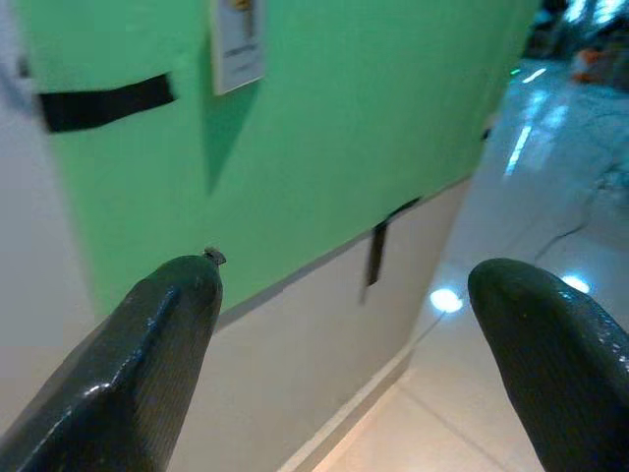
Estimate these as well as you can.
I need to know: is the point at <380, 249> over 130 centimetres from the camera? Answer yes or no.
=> no
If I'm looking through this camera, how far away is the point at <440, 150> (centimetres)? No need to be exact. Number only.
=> 51
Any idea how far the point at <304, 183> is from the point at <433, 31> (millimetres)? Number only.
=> 189
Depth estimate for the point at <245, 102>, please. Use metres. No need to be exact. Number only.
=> 0.25
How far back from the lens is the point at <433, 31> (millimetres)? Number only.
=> 369
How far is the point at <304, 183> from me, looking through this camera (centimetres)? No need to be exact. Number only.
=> 34
